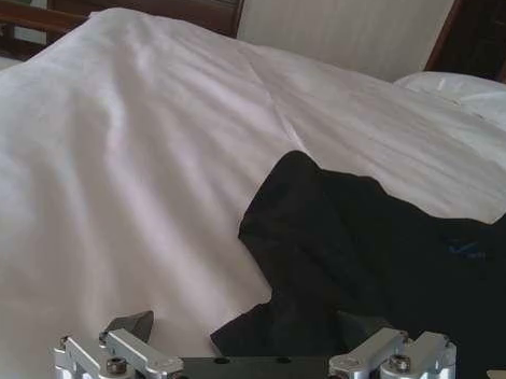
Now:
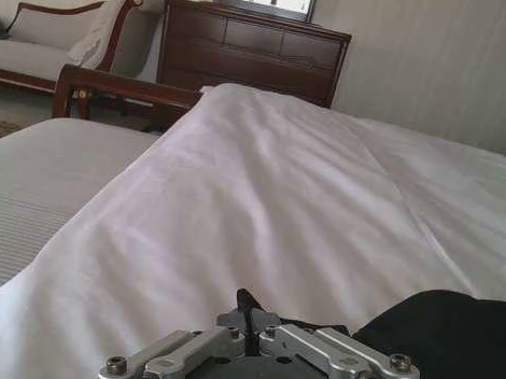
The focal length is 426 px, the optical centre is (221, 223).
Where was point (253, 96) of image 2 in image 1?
[141, 19]
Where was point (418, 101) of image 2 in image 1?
[320, 38]
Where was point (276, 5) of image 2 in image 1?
out of view
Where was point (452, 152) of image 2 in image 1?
[336, 74]
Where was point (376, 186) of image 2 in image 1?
[250, 94]
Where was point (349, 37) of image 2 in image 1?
out of view
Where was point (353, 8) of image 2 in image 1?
out of view
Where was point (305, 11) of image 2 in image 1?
out of view
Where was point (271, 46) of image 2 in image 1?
out of view
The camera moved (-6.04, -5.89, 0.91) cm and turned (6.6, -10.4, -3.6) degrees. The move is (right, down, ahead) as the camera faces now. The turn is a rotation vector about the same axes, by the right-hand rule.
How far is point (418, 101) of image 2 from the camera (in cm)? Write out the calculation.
Match in image 1: (320, 38)
Lens distortion: small
Without the rotation = (320, 38) rotated by (-6.6, 10.4, 3.6) degrees = (410, 93)
Parallax in x = 410 − 418 = -8 px, too small to triangulate
Depth by eye ≈ 305.2 cm
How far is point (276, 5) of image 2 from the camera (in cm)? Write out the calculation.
Match in image 1: out of view, so can't triangulate
Depth by eye ≈ 288.5 cm
